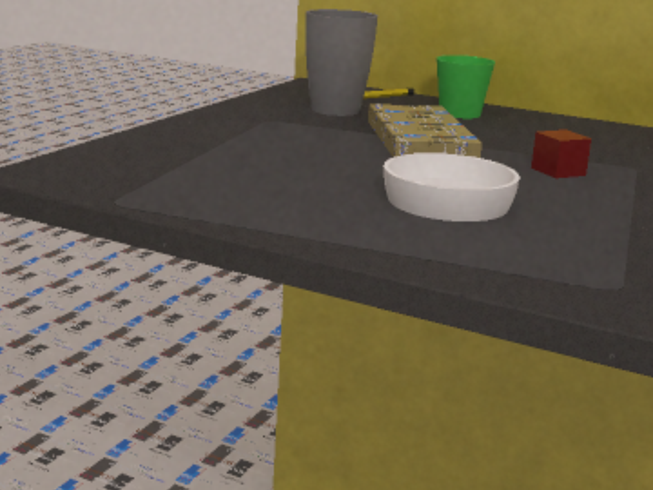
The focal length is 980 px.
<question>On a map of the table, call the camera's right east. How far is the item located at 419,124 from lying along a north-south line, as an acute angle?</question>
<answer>8°</answer>
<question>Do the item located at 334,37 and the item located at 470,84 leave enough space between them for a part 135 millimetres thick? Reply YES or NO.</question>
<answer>NO</answer>
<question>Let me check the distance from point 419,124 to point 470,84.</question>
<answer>178 millimetres</answer>
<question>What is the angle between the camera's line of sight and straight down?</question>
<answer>70°</answer>
